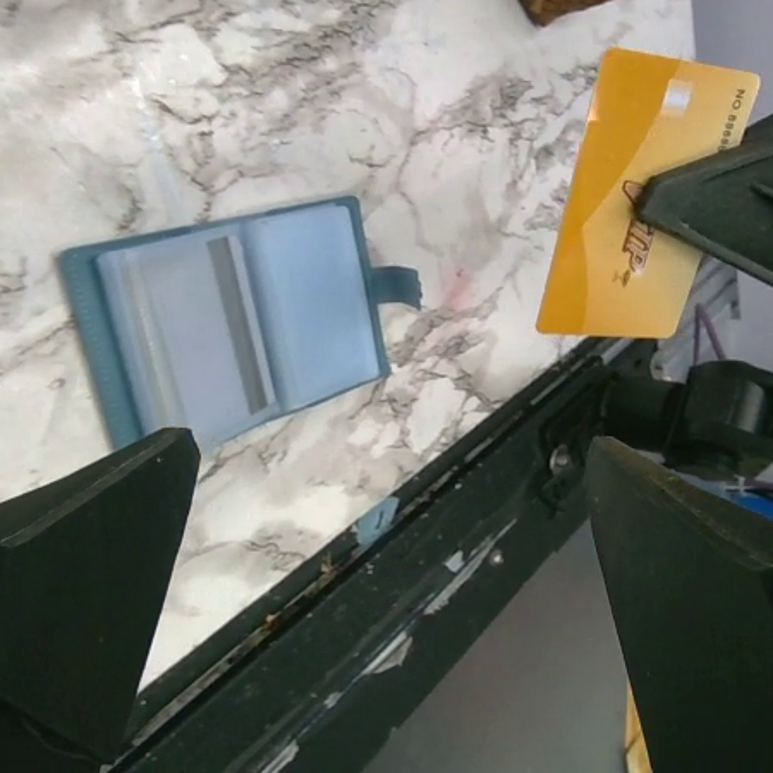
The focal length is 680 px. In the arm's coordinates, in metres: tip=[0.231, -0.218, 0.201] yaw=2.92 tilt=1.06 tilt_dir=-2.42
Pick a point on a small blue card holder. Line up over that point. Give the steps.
Small blue card holder: pixel (229, 325)
Where the gripper would land: (74, 389)
Offset right in the image ≈ 0.066 m
Offset up in the image ≈ 0.025 m
Image right, in the arm's axes = (cos(yaw), sin(yaw)) = (cos(2.92), sin(2.92)) = (-0.976, 0.220)
Image up, in the arm's axes = (-sin(yaw), cos(yaw)) = (-0.220, -0.976)
Move = offset right × image right + offset up × image up = 0.066 × (-0.976, 0.220) + 0.025 × (-0.220, -0.976) = (-0.070, -0.010) m
Target = tip + move = (0.231, -0.218) + (-0.070, -0.010) = (0.161, -0.228) m
Length of the move = √((-0.070)² + (-0.010)²) = 0.071 m
Lined up before the move (within 0.02 m)? 0.071 ≥ 0.02, so no
